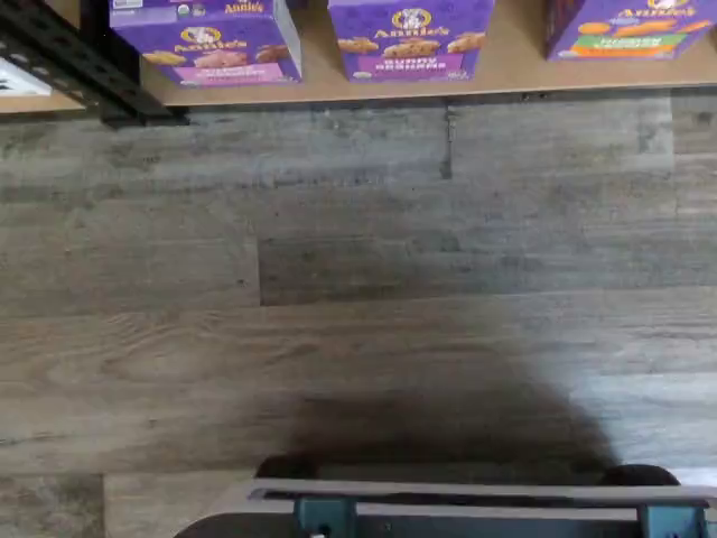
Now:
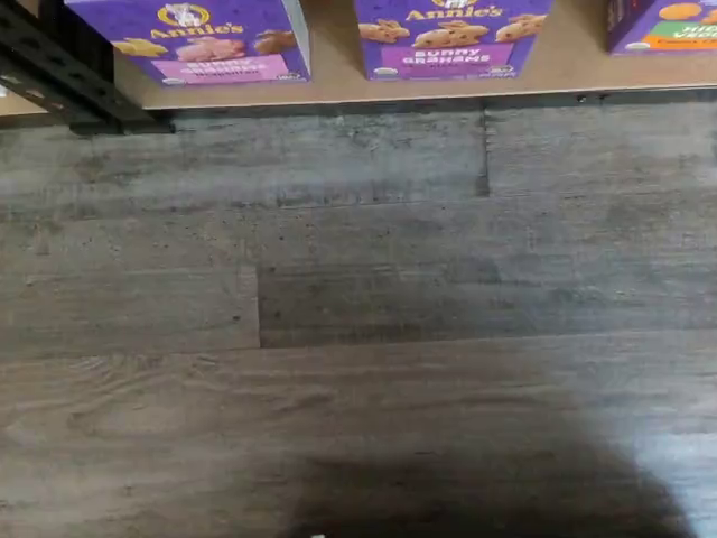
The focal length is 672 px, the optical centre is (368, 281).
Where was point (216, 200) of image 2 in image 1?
[223, 182]
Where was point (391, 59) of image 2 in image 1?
[366, 66]
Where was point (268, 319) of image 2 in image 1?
[267, 282]
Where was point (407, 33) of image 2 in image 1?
[376, 46]
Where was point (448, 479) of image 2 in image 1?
[416, 412]
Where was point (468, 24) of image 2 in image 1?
[424, 40]
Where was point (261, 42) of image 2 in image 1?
[261, 53]
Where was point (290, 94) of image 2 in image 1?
[285, 94]
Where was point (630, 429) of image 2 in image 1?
[565, 371]
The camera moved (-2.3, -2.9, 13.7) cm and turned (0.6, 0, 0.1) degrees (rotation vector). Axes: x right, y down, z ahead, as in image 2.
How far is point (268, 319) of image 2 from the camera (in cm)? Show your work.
In image 1: (267, 282)
Lens distortion: small
Without the rotation = (267, 282) rotated by (-0.6, 0, -0.1) degrees = (267, 289)
Parallax in y = 289 − 319 = -30 px
Pixels from centre = 289 − 281 = 8 px
Depth = (focal length × move down − pixels from centre × move ahead) ÷ parallax = (672 × (-2.9) − 8 × 13.7) ÷ (-30) = (-1948.8 − 109.6) ÷ (-30) = -2058.4 ÷ (-30) = 68.6 cm
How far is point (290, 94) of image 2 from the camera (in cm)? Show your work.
In image 1: (285, 94)
Lens distortion: small
Without the rotation = (285, 94) rotated by (-0.6, 0, -0.1) degrees = (285, 102)
Parallax in y = 102 − 94 = 8 px, too small to triangulate
Depth ≈ 63.0 cm
